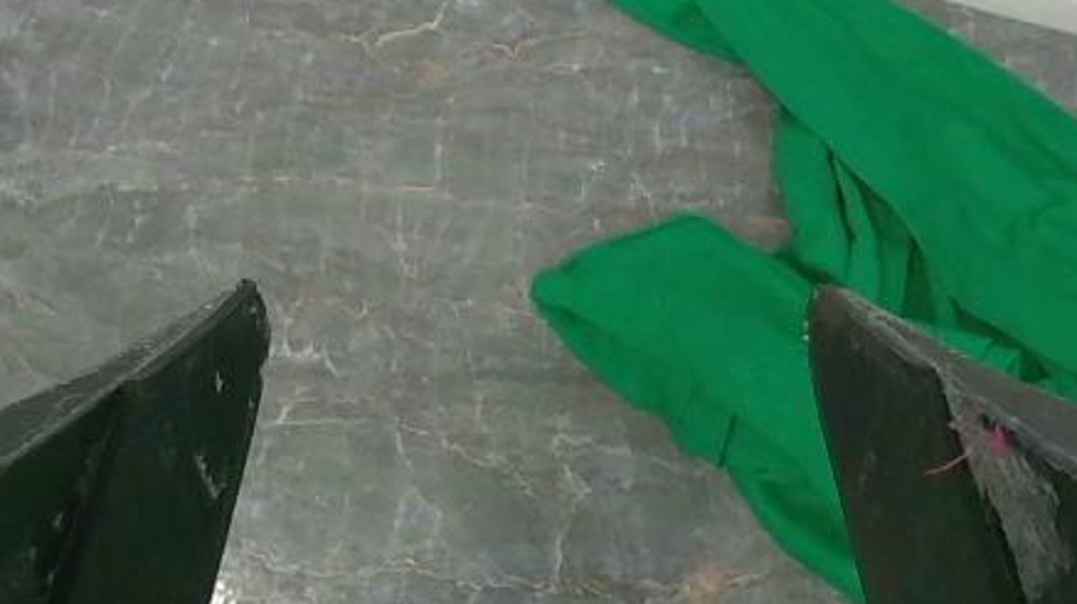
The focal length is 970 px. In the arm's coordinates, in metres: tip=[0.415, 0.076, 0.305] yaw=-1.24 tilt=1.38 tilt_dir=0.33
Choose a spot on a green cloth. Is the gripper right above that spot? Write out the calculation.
Green cloth: pixel (922, 205)
Where the gripper would land: (549, 569)
Error right in the picture: about 0.173 m
Error up in the picture: about 0.151 m
Picture right, in the arm's axes = (cos(yaw), sin(yaw)) = (cos(-1.24), sin(-1.24)) = (0.325, -0.946)
Picture up, in the arm's axes = (-sin(yaw), cos(yaw)) = (0.946, 0.325)
Move = error right * picture right + error up * picture up = 0.173 * (0.325, -0.946) + 0.151 * (0.946, 0.325) = (0.199, -0.115) m
New position = tip + move = (0.415, 0.076) + (0.199, -0.115) = (0.614, -0.039) m
Distance to move = sqrt(0.199^2 + (-0.115)^2) = 0.230 m
Lined up (within 0.02 m)? 0.230 >= 0.02, so no
